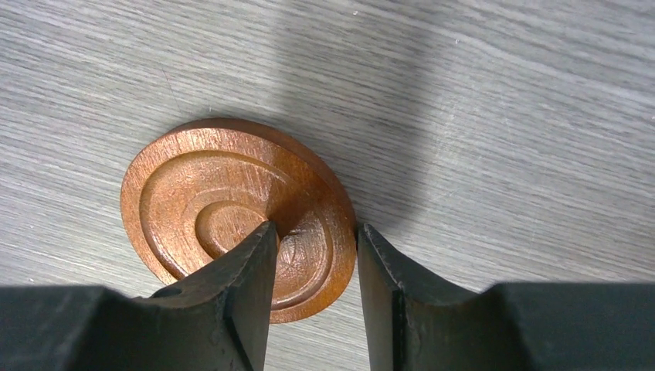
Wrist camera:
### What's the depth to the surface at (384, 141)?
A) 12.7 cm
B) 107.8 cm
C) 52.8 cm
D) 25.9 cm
A

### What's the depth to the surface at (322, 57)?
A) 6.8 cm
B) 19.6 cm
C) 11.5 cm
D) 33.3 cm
C

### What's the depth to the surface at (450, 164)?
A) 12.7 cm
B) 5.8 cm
A

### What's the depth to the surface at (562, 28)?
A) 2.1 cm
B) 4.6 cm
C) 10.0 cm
C

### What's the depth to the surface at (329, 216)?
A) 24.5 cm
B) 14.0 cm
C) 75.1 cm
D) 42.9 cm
B

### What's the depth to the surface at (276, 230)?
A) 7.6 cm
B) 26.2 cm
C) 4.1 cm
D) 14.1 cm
D

